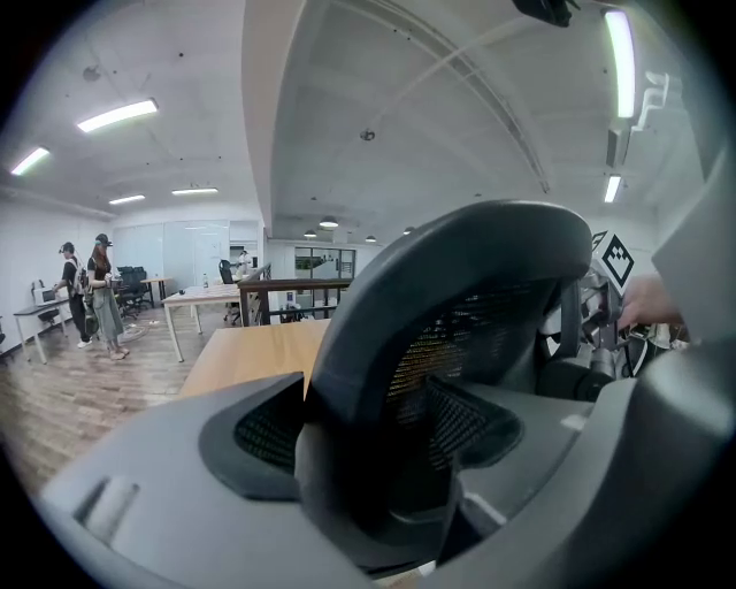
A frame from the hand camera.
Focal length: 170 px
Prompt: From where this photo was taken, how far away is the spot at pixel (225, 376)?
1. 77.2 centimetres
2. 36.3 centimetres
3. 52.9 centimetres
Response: 3

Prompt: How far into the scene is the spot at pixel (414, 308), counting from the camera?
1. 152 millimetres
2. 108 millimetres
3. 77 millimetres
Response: 3

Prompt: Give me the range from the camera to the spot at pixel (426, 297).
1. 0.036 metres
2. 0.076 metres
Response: 2

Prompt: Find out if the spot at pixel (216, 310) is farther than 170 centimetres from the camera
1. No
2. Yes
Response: 2

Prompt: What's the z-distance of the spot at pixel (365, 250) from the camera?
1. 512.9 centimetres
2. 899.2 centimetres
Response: 2

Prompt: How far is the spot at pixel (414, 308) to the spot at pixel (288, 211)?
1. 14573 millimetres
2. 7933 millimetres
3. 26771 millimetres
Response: 2

